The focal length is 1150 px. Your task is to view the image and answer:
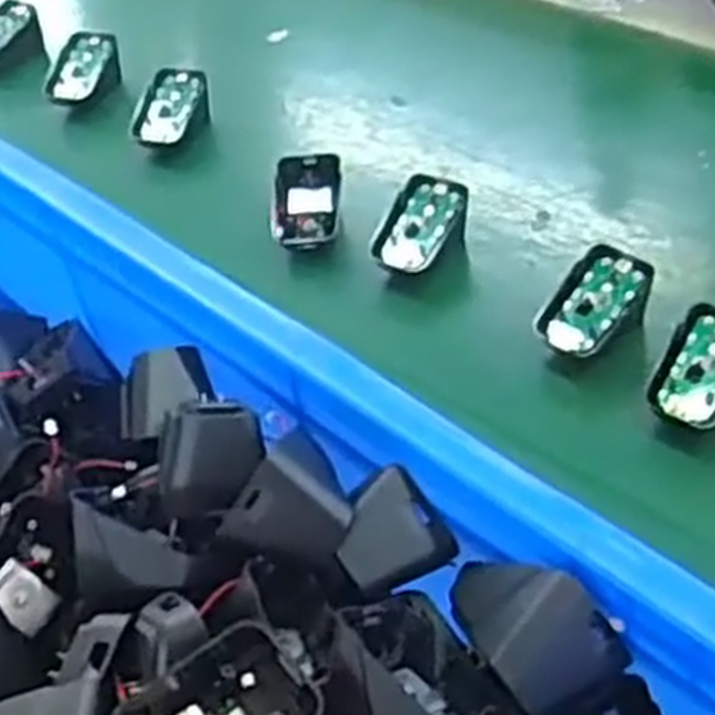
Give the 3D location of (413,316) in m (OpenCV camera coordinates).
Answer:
(0.036, -0.026, 0.719)

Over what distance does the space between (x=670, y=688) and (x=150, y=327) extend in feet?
0.965

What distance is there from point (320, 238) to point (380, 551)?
349mm

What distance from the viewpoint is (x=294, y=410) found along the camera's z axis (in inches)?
18.95

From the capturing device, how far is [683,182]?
3.193 ft

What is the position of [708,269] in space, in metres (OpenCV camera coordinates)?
(0.309, -0.078, 0.997)

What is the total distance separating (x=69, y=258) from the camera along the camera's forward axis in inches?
23.12

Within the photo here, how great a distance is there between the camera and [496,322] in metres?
0.698

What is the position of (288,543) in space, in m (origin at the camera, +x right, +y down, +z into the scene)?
(-0.024, 0.067, 0.419)

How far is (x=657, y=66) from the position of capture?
0.914 metres

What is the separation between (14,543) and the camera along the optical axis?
0.463 m

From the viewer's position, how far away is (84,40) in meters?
0.936

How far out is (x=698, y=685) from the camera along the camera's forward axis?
368mm

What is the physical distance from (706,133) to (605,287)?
0.345 metres

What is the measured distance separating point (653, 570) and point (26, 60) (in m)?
0.802

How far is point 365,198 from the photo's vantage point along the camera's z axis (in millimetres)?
779

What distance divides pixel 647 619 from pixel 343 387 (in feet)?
0.486

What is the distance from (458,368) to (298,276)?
5.30 inches
